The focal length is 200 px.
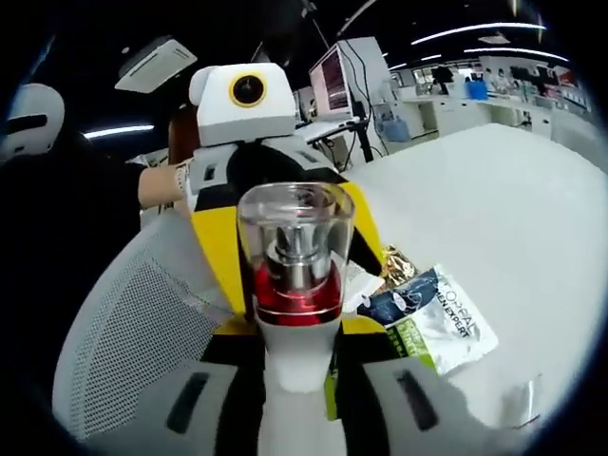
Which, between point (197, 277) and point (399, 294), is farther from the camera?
point (197, 277)

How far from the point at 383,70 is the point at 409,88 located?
1.089 metres

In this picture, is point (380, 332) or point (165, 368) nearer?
point (380, 332)

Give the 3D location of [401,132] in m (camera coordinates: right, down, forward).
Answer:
(1.704, -1.635, 2.851)

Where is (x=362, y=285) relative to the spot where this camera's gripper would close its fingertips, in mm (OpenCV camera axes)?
(54, 7, 75)

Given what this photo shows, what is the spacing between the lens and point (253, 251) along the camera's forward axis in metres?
0.066

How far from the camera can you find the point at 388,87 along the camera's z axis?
9.391 ft

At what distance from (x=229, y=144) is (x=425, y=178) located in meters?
0.387

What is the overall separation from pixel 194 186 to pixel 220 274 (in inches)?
2.26

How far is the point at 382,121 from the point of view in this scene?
3.277 meters

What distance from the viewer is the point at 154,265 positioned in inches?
8.05

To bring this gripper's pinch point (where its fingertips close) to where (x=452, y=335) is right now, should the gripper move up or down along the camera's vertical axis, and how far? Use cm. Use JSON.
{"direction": "down", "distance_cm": 3.9}

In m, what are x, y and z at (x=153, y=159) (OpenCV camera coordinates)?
(-3.896, -1.802, 3.957)

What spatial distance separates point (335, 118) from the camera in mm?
590

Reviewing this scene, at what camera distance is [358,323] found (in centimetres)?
8.9

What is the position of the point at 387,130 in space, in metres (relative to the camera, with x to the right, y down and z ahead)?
(1.538, -1.758, 3.083)

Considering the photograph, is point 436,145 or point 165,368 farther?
point 436,145

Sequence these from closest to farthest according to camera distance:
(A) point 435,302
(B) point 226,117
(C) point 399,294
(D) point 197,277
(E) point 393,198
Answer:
(B) point 226,117, (A) point 435,302, (C) point 399,294, (D) point 197,277, (E) point 393,198

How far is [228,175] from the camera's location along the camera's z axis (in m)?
0.107

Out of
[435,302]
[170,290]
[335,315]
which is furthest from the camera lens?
[170,290]

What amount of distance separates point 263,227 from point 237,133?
108mm

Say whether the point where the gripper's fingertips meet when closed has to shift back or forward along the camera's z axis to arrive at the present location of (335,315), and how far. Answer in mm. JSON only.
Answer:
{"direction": "back", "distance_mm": 50}

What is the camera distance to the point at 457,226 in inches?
8.63

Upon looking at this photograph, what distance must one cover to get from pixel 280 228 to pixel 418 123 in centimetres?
392.8

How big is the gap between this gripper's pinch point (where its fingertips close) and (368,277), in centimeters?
10.2

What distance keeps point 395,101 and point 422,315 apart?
386.2cm

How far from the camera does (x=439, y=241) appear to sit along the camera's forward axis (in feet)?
0.709
